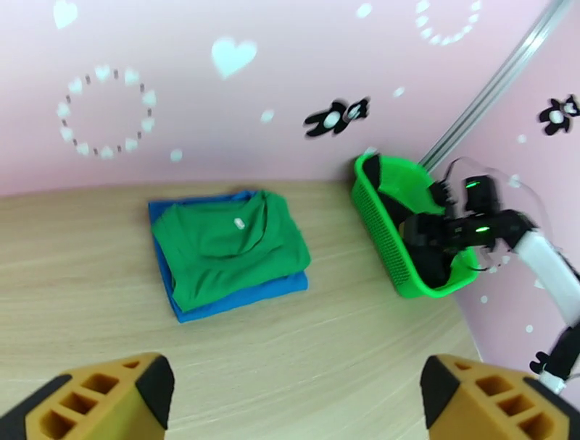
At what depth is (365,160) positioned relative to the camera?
2.303ft

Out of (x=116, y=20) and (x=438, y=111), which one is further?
(x=438, y=111)

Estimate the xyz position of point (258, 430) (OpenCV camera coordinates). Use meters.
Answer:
(-0.052, 0.295, 0.361)

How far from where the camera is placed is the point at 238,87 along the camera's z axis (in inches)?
17.25

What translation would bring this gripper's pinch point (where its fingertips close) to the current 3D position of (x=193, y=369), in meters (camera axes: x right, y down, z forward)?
(-0.146, 0.155, 0.288)

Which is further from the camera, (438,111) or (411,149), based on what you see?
(411,149)

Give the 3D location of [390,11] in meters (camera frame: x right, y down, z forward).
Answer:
(0.159, -0.355, 0.383)

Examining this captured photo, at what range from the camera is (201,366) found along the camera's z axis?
1.267 feet

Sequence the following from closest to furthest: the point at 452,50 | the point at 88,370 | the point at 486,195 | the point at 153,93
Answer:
1. the point at 88,370
2. the point at 153,93
3. the point at 486,195
4. the point at 452,50

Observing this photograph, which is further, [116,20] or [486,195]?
[486,195]

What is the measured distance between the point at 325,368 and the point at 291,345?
73 mm

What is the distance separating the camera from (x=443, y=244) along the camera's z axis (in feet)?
1.78

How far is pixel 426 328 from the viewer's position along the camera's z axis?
610 mm

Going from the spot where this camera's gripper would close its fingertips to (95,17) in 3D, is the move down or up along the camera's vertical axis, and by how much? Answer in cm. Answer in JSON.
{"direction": "up", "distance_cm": 30.6}

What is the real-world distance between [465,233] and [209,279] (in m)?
0.45

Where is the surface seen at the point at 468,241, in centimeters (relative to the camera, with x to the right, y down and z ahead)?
(32.3, 2.8, 49.4)

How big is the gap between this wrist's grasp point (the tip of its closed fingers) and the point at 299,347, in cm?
40.6

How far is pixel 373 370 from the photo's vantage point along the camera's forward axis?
497mm

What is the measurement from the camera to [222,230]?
1.553 feet

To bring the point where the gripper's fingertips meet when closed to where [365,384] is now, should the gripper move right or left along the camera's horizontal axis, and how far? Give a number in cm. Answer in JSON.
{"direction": "right", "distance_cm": 12.4}

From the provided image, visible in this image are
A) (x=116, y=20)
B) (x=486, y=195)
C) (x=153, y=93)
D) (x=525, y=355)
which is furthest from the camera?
(x=525, y=355)

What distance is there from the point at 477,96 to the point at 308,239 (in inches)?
24.07

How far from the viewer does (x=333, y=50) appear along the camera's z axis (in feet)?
1.42

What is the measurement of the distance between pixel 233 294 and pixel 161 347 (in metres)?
0.14

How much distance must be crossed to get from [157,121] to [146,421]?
1.491ft

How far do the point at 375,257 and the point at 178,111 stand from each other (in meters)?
0.50

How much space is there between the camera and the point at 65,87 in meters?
0.29
